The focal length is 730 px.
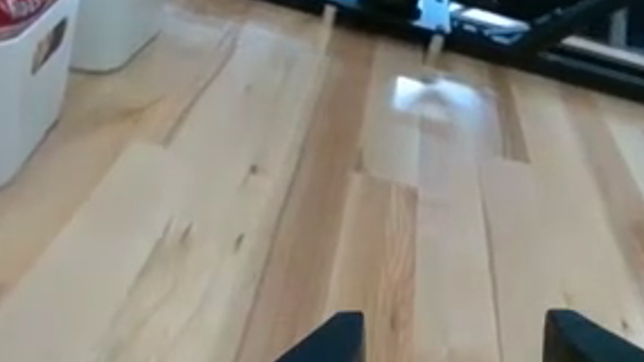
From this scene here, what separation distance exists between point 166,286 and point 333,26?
17.91 inches

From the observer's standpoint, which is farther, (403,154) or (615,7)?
(615,7)

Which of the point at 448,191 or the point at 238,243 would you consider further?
the point at 448,191

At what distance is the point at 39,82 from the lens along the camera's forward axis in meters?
0.400

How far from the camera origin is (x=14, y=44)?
348 mm

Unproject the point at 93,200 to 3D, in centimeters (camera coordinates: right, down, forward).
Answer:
(-12.2, 1.1, 40.5)

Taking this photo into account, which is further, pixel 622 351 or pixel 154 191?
pixel 154 191

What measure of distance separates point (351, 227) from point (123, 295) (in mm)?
144

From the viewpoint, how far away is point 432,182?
19.99 inches

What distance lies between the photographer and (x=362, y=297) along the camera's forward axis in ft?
1.246

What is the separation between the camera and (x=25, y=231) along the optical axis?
1.216ft

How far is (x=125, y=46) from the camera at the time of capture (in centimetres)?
54.4

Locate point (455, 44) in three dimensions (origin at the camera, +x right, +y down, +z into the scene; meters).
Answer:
(0.142, -0.144, 0.771)

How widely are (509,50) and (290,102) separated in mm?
306

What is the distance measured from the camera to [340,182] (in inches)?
18.89

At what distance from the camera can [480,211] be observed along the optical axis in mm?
487

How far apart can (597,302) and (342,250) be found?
0.156 metres

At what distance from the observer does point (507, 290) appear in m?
0.412

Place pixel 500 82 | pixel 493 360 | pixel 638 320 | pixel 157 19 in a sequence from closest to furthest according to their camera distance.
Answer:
pixel 493 360
pixel 638 320
pixel 157 19
pixel 500 82

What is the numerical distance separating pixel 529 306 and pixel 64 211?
25.7cm

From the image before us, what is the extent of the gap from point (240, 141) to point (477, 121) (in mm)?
228

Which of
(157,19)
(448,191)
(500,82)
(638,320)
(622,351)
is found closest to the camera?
(622,351)

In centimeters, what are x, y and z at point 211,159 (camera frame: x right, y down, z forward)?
(-6.8, -1.3, 46.7)
